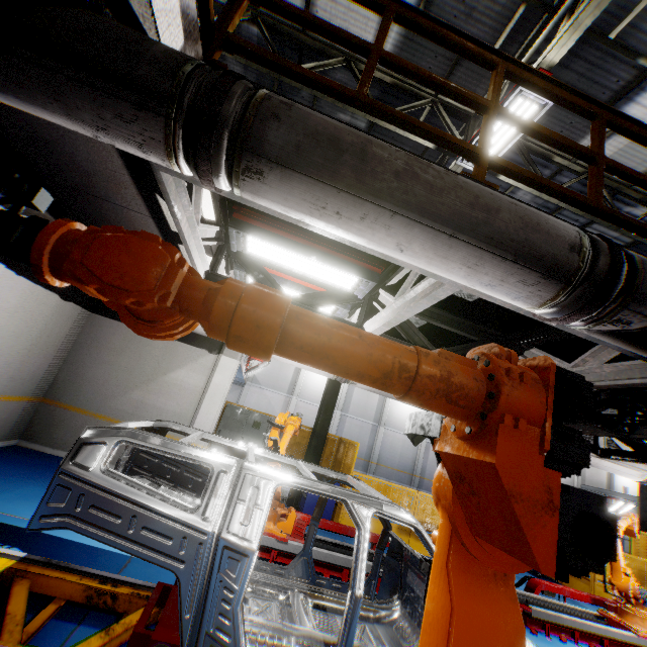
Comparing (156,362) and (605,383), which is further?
(156,362)

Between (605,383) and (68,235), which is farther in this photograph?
(605,383)

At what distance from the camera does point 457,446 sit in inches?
36.1

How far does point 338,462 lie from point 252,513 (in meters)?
8.38

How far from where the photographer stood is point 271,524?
18.4 ft

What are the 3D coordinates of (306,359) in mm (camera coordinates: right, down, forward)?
(-42, 91, 818)

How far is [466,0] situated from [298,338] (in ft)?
23.6

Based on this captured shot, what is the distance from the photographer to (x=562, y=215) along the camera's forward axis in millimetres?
8461

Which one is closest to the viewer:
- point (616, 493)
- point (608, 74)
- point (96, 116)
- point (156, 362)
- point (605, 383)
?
point (96, 116)

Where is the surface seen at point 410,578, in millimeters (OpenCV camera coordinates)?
(1076, 3141, 3980)

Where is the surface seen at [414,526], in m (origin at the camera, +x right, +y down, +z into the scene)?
(0.82, 1.82, 2.90)

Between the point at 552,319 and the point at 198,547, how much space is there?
9.17ft

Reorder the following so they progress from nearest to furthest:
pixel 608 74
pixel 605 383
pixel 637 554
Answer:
pixel 605 383
pixel 608 74
pixel 637 554

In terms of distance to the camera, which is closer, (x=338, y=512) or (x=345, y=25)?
(x=345, y=25)

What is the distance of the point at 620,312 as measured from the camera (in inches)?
65.9

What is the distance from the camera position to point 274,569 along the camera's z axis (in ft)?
12.9

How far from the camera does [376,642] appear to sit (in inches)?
140

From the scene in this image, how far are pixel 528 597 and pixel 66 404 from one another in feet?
36.7

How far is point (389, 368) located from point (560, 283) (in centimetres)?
132

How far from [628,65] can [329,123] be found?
23.4ft

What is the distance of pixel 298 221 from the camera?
1970 millimetres

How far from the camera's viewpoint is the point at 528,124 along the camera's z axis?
2547 mm

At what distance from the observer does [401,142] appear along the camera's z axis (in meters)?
7.84
